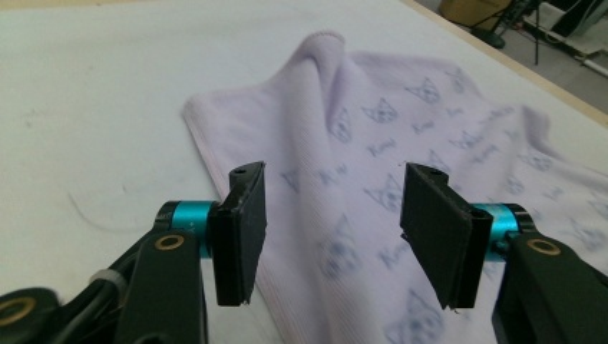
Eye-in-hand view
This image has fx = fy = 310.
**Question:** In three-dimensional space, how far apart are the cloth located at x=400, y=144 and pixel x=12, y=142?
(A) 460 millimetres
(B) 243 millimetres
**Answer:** (B) 243 millimetres

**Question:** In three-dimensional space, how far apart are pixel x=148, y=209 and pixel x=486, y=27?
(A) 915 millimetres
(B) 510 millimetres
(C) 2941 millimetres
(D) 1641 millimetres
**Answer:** (C) 2941 millimetres

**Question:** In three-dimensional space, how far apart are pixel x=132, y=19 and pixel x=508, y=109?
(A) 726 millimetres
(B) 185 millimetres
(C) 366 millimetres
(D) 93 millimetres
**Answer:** (C) 366 millimetres

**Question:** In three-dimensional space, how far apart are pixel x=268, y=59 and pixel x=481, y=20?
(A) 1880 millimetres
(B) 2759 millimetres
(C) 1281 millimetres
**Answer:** (B) 2759 millimetres

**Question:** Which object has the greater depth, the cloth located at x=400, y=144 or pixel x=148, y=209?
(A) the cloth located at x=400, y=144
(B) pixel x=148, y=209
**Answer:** (A) the cloth located at x=400, y=144

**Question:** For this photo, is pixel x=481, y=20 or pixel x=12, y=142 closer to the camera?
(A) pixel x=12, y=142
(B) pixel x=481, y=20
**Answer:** (A) pixel x=12, y=142

